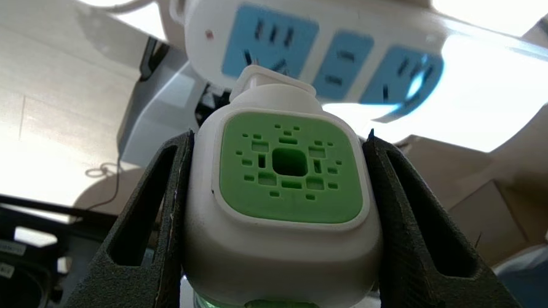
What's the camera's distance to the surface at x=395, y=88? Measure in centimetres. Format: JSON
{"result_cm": 20.3}

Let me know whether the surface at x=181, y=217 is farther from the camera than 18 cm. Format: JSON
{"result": false}

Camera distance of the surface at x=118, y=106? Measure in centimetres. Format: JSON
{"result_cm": 115.2}

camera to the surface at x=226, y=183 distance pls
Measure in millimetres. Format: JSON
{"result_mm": 100}

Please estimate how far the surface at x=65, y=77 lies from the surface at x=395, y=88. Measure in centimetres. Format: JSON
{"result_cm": 110.7}

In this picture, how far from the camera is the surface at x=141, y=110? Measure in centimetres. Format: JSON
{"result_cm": 83.2}

